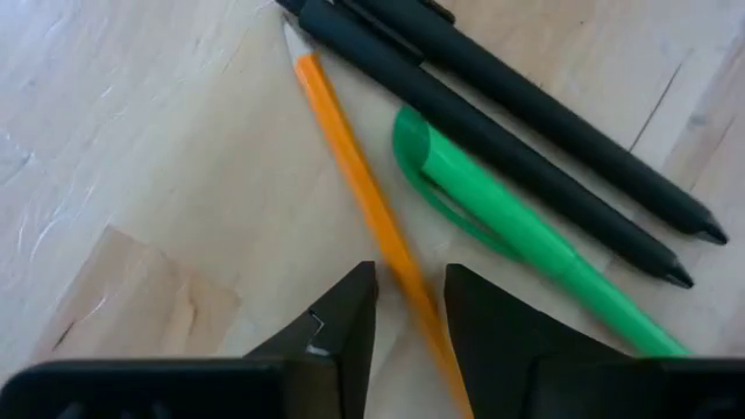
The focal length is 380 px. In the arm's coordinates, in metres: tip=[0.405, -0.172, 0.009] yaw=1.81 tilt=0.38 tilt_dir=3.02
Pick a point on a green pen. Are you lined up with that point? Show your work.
Green pen: at (513, 227)
Where the gripper would land: (410, 279)
Error right in the image ~ 0.023 m
Error up in the image ~ 0.016 m
Image right, in the arm's axes = (cos(yaw), sin(yaw)) = (cos(1.81), sin(1.81)) = (-0.237, 0.972)
Image up, in the arm's axes = (-sin(yaw), cos(yaw)) = (-0.972, -0.237)
Move = error right * image right + error up * image up = 0.023 * (-0.237, 0.972) + 0.016 * (-0.972, -0.237) = (-0.021, 0.019) m
New position = tip + move = (0.405, -0.172) + (-0.021, 0.019) = (0.384, -0.153) m
Distance to move = sqrt((-0.021)**2 + 0.019**2) = 0.028 m
Lined up (within 0.02 m)? 0.028 >= 0.02, so no
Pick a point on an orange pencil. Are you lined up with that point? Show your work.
Orange pencil: at (350, 163)
Where the gripper would land: (410, 279)
Error right in the image ~ -0.018 m
Error up in the image ~ 0.032 m
Image right, in the arm's axes = (cos(yaw), sin(yaw)) = (cos(1.81), sin(1.81)) = (-0.237, 0.972)
Image up, in the arm's axes = (-sin(yaw), cos(yaw)) = (-0.972, -0.237)
Move = error right * image right + error up * image up = -0.018 * (-0.237, 0.972) + 0.032 * (-0.972, -0.237) = (-0.027, -0.025) m
New position = tip + move = (0.405, -0.172) + (-0.027, -0.025) = (0.378, -0.197) m
Distance to move = sqrt((-0.027)**2 + (-0.025)**2) = 0.037 m
Lined up (within 0.02 m)? 0.037 >= 0.02, so no
